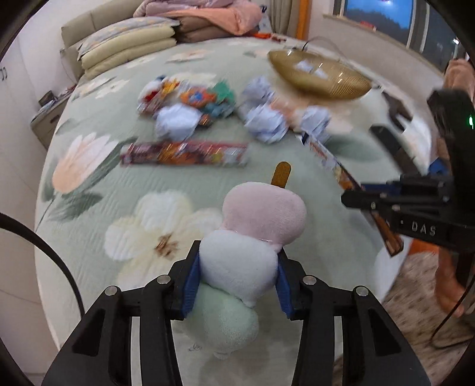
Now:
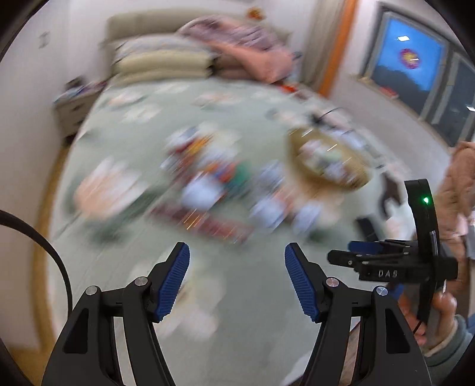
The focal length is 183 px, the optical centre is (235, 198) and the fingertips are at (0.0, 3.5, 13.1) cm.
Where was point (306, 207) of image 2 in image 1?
[310, 107]
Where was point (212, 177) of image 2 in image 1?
[188, 106]
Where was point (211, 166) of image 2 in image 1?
[185, 96]
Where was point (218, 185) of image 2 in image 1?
[197, 112]
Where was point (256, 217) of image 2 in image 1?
[252, 126]
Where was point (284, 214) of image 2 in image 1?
[286, 120]
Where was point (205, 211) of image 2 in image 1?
[186, 140]
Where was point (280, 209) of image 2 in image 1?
[281, 115]
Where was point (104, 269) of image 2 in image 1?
[82, 234]
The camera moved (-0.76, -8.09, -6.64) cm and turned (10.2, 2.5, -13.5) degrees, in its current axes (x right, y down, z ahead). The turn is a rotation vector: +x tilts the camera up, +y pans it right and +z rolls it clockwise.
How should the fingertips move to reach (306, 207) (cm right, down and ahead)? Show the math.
Same point in image 1: (310, 107)
Lens distortion: too large to triangulate
Depth by eye ≈ 32.6 cm
Right of the camera ≈ 13.4 cm
Down from the camera ≈ 1.7 cm
Offset = (right, down, depth) − fingertips = (13.4, 1.7, 32.6) − (0.0, 3.5, 13.1) = (13.4, -1.8, 19.5) cm
Would closing now pinch that exact spot? no
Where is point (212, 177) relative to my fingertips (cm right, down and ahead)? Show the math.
Same point in image 1: (188, 106)
Lens distortion: too large to triangulate
Depth by eye ≈ 34.2 cm
Right of the camera = (x − centre x) × depth / focal length = (212 − 235) × 34.2 / 183 = -4.3 cm
Down from the camera = (y − centre y) × depth / focal length = (177 − 198) × 34.2 / 183 = -3.9 cm
Offset = (right, down, depth) − fingertips = (-4.3, -3.9, 34.2) − (0.0, 3.5, 13.1) = (-4.3, -7.4, 21.1) cm
Would closing now pinch that exact spot? no
